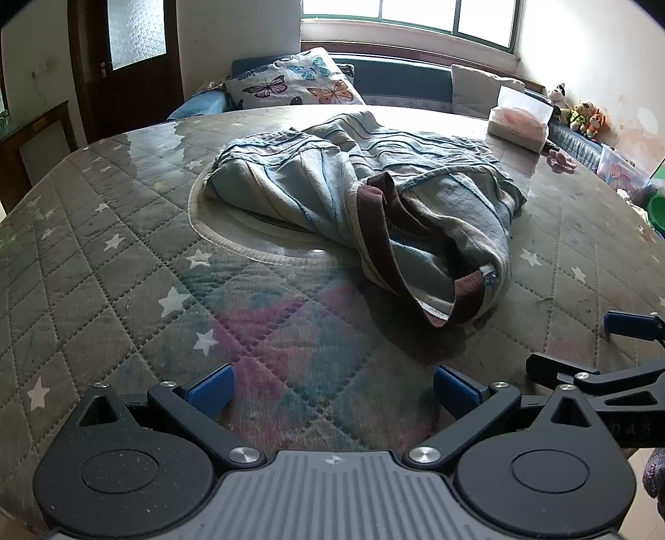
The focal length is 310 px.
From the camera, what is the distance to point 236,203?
0.268m

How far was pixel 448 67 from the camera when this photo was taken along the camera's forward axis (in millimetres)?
1578

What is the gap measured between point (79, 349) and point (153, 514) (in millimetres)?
187

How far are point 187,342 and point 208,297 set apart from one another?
3.7 centimetres

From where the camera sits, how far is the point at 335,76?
53.10 inches

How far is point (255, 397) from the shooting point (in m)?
0.150

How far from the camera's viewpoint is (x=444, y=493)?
4.8 centimetres

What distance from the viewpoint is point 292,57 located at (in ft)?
4.363

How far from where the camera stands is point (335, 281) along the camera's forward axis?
0.682 ft

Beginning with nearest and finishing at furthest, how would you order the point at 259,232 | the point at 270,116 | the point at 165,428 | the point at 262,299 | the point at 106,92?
the point at 165,428
the point at 262,299
the point at 259,232
the point at 270,116
the point at 106,92

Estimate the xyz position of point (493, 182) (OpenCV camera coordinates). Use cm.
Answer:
(15.9, -10.9, 26.7)

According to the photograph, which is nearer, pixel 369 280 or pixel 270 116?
pixel 369 280

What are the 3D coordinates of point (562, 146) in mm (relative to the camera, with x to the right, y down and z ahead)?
(1658, -1059, 1605)

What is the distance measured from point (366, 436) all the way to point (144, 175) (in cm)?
39.9

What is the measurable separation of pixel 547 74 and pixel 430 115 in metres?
2.440

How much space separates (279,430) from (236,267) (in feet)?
0.398

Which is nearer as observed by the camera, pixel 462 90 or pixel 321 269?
pixel 321 269

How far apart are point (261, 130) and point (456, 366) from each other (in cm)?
44.3

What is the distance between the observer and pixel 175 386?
9.4cm

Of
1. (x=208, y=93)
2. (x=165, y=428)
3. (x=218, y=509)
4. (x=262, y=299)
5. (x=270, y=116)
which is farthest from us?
(x=208, y=93)

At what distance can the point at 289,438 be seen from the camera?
0.445 ft

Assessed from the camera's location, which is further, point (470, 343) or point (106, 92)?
point (106, 92)

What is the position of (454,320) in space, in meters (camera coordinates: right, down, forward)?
(0.064, 0.016, 0.157)
